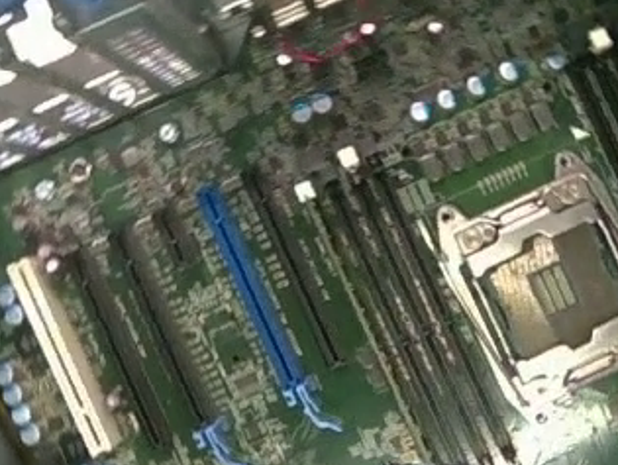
50 cm — is the spot at pixel column 483, row 173 closer than that to the camera? Yes or no? Answer: yes
Is the spot at pixel column 214, row 191 out past 14 cm from the camera? Yes or no? Answer: yes
Is the separation between the spot at pixel column 395, row 460 and the camera under 10 cm? Yes or no? Answer: no
